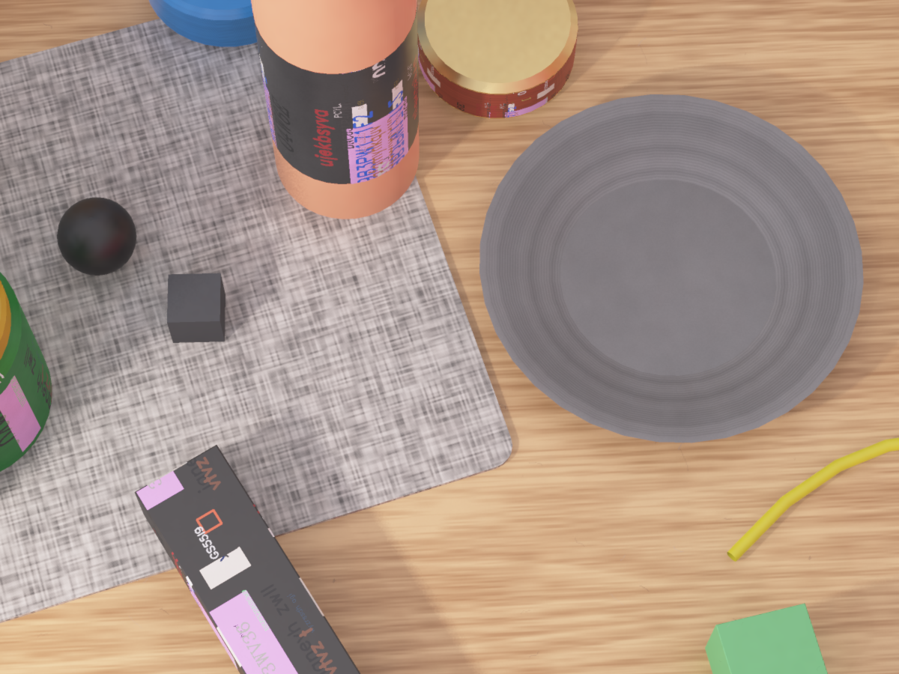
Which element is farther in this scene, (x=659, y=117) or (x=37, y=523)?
(x=659, y=117)

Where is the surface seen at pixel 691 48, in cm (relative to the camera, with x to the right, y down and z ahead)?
(13.1, -15.6, 113.4)

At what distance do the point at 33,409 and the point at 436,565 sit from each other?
209mm

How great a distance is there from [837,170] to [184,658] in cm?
42.4

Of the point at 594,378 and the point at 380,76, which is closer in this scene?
the point at 380,76

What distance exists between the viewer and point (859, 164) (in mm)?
1107

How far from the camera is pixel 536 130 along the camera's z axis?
111.4 centimetres

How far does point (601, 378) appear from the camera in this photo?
1048 millimetres

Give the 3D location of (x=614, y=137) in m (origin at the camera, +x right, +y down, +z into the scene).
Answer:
(0.087, -0.105, 1.097)

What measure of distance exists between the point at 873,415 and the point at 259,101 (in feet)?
1.183

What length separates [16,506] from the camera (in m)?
1.028

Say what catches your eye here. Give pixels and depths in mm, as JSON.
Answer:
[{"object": "can", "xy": [497, 53], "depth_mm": 1092}, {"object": "ball", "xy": [97, 236], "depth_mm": 1043}]

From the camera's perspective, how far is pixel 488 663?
3.286 feet

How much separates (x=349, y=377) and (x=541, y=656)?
0.171 m

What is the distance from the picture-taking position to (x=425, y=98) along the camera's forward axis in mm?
1121

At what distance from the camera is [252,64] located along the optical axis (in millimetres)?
1126

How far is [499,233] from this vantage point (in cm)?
107.0
